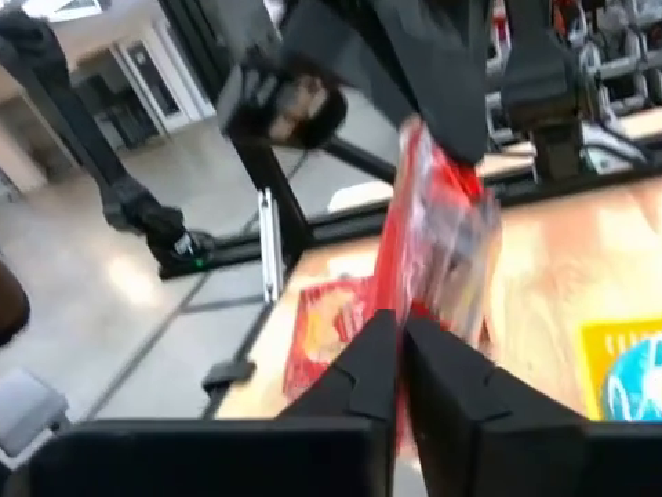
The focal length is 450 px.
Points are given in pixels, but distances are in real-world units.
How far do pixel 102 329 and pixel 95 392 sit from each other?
0.66m

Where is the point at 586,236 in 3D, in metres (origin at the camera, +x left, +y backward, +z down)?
(-0.253, -0.426, -0.012)

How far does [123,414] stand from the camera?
1903mm

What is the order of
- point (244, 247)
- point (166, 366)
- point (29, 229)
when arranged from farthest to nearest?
point (29, 229)
point (166, 366)
point (244, 247)

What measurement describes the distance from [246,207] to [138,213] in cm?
257.8

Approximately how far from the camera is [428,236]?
10.3 centimetres

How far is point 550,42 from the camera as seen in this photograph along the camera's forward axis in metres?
0.43

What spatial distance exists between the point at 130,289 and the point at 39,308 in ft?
3.14

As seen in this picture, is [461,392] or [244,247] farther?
[244,247]

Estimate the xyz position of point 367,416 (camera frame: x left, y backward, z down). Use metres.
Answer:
(-0.005, -0.058, 0.022)

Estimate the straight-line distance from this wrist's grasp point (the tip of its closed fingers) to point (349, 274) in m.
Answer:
0.43

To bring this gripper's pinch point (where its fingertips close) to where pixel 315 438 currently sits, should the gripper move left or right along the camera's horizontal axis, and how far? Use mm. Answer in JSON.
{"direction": "left", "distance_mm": 17}

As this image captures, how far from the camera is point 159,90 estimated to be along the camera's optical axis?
5.18 metres

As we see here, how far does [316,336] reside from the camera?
1.475 ft

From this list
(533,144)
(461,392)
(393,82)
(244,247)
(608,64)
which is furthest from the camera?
(608,64)

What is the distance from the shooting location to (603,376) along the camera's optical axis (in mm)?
253

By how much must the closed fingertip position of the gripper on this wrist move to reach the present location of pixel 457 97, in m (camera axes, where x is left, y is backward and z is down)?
(-0.018, -0.012, -0.060)

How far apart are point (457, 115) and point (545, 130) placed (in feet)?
1.40

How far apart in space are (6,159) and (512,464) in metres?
6.21

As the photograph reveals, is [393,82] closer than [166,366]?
Yes

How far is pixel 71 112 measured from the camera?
65.2cm

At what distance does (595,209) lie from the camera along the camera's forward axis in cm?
45.6

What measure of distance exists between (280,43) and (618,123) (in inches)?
21.83

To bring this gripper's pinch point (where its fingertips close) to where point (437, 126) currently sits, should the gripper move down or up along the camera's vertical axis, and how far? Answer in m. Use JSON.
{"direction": "up", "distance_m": 0.051}

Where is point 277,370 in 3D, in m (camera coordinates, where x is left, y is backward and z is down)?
(0.053, -0.451, 0.123)

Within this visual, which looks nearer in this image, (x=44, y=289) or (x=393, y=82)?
(x=393, y=82)

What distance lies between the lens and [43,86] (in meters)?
0.63
